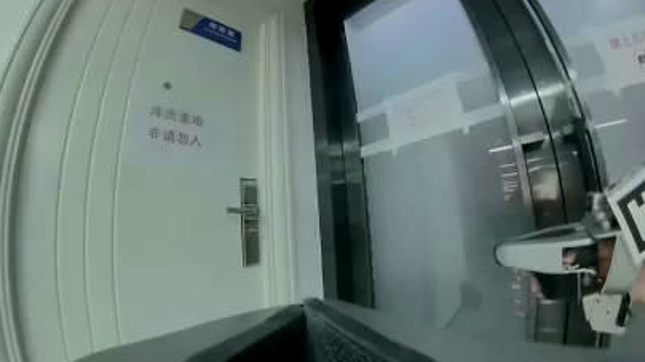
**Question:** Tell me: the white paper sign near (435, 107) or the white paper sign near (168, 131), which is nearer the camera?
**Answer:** white paper sign near (168, 131)

